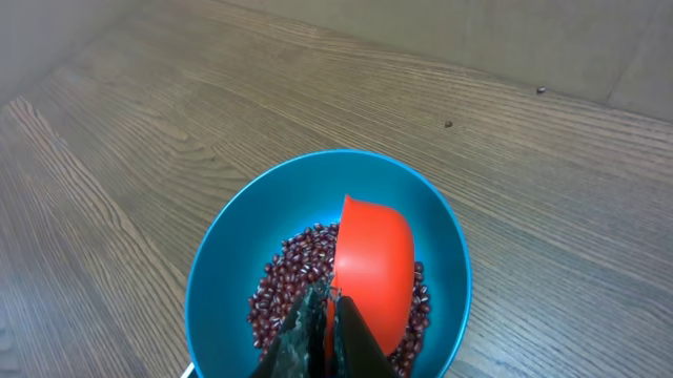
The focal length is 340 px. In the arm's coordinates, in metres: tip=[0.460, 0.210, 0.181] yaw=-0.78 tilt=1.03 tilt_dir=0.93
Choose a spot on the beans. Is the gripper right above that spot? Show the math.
Beans: at (291, 286)
Where the gripper would land: (392, 374)
Offset right in the picture: about -0.063 m
Offset up in the picture: about 0.052 m
Picture right, in the arm's axes = (cos(yaw), sin(yaw)) = (cos(-0.78), sin(-0.78)) = (0.711, -0.703)
Picture up, in the arm's axes = (-sin(yaw), cos(yaw)) = (0.703, 0.711)
Move = offset right * picture right + offset up * picture up = -0.063 * (0.711, -0.703) + 0.052 * (0.703, 0.711) = (-0.008, 0.081) m
New position = tip + move = (0.460, 0.210) + (-0.008, 0.081) = (0.452, 0.291) m
Length of the move = sqrt((-0.008)^2 + 0.081^2) = 0.081 m
Lined up (within 0.02 m)? 0.081 >= 0.02, so no
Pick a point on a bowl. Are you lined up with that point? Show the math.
Bowl: at (227, 267)
Where the gripper would land: (392, 374)
Offset right in the picture: about -0.103 m
Offset up in the picture: about 0.061 m
Picture right, in the arm's axes = (cos(yaw), sin(yaw)) = (cos(-0.78), sin(-0.78)) = (0.711, -0.703)
Picture up, in the arm's axes = (-sin(yaw), cos(yaw)) = (0.703, 0.711)
Move = offset right * picture right + offset up * picture up = -0.103 * (0.711, -0.703) + 0.061 * (0.703, 0.711) = (-0.030, 0.116) m
New position = tip + move = (0.460, 0.210) + (-0.030, 0.116) = (0.430, 0.326) m
Length of the move = sqrt((-0.030)^2 + 0.116^2) = 0.120 m
Lined up (within 0.02 m)? 0.120 >= 0.02, so no
